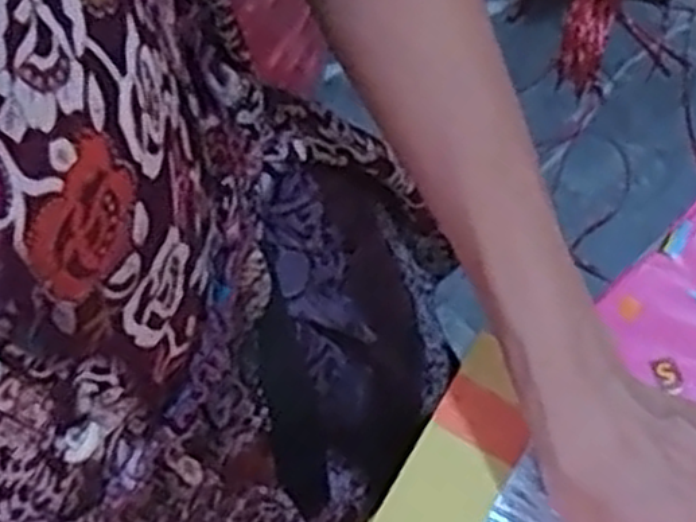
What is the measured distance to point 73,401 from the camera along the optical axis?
0.30 m

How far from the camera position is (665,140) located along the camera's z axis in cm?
140.3

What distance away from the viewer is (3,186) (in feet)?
0.77

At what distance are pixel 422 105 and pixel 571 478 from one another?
162 mm

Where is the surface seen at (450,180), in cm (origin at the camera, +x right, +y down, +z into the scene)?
(4.2, -3.2, 39.7)

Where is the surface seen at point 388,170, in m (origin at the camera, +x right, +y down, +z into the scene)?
(0.024, -0.049, 0.541)

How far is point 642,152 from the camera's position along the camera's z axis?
4.591ft

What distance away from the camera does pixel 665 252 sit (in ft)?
1.94

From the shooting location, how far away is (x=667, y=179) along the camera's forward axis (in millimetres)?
1382

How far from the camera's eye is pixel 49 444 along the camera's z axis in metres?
0.31

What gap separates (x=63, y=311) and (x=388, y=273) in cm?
31.2

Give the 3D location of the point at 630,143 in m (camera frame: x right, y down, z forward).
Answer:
(0.409, -0.170, 1.407)

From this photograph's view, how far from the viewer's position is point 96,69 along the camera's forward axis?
242mm

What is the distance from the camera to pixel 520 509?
0.46 meters
